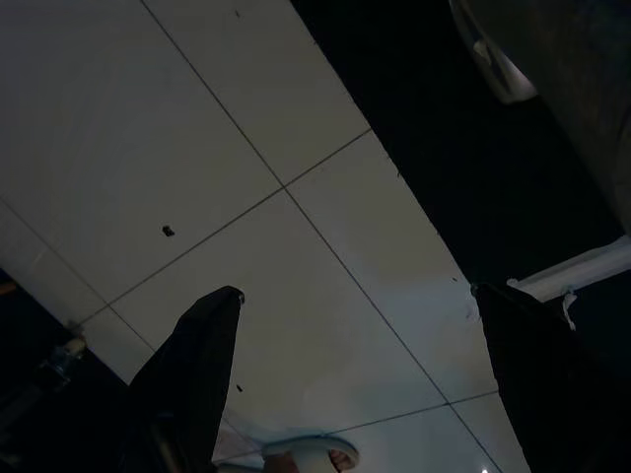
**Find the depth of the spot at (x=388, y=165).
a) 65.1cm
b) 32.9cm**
a

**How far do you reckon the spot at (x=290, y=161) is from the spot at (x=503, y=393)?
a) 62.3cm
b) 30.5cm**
a

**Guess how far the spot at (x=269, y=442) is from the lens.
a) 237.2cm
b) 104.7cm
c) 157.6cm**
b

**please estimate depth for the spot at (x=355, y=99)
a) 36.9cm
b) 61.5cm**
b

